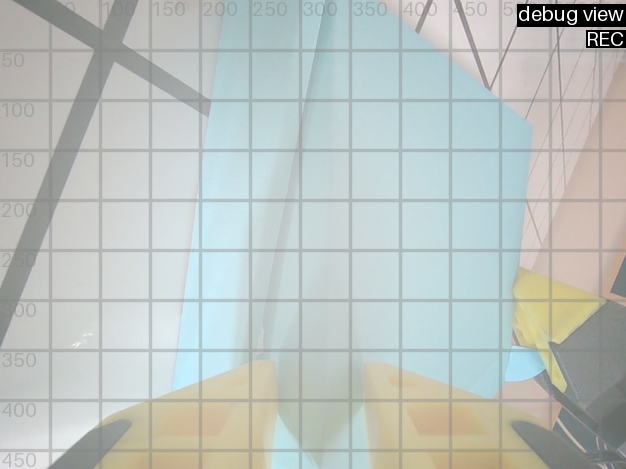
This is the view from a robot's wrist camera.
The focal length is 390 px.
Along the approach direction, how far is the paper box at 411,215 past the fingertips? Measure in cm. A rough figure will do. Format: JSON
{"answer_cm": 5}
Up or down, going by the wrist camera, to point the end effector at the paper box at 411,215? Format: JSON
{"answer": "up"}
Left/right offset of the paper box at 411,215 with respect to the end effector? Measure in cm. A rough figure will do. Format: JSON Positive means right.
{"right_cm": 3}
